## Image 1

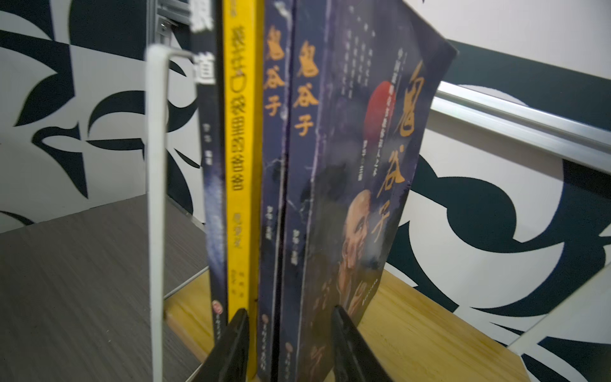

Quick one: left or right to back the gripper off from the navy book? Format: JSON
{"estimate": "right"}

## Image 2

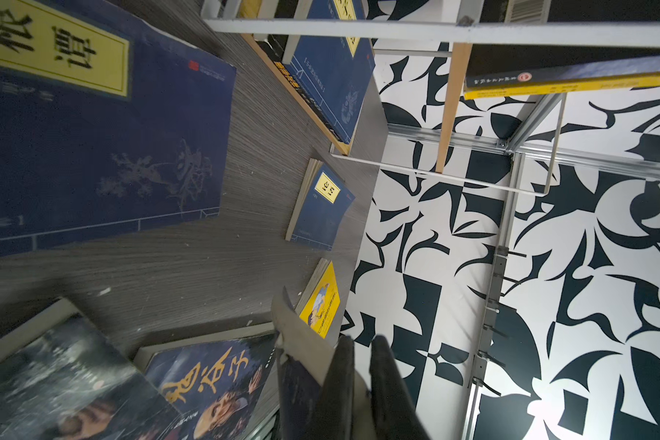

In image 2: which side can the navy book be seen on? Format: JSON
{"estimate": "left"}

